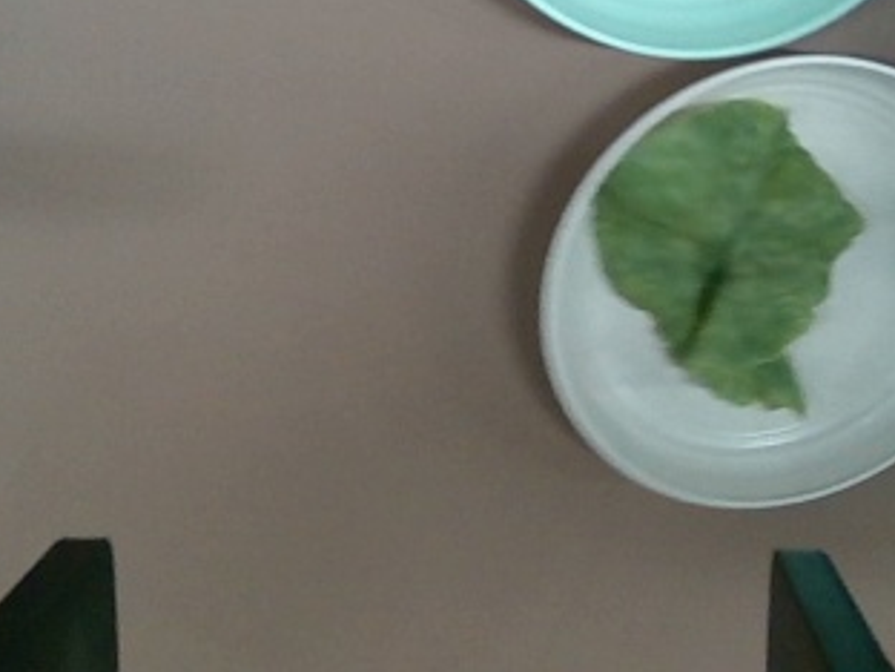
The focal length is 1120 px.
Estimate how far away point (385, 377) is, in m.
0.459
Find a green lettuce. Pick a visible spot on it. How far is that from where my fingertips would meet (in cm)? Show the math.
Where the fingertips would meet: at (444, 602), depth ≈ 16.4 cm
Green lettuce: at (724, 228), depth ≈ 43.4 cm
Forward = object depth - fingertip depth = 43.4 - 16.4 = 27.0 cm
Right of the fingertips ≈ 9.2 cm
Down from the fingertips ≈ -4.4 cm
Distance = √(forward² + right² + down²) = √(27.0² + 9.2² + (-4.4)²) = 28.9 cm
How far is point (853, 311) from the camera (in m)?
0.470
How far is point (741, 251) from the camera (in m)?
0.439
